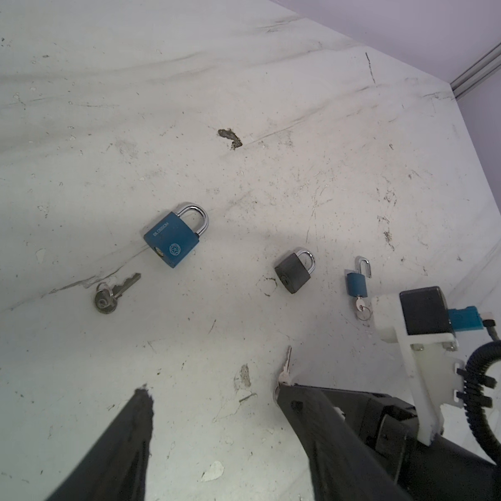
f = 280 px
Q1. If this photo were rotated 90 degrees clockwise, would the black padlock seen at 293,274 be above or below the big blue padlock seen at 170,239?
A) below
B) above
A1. A

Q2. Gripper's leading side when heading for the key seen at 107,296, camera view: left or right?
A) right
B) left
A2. B

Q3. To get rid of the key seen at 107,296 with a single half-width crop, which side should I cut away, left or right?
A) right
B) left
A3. B

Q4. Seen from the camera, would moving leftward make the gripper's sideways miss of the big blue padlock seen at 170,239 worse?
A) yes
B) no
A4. B

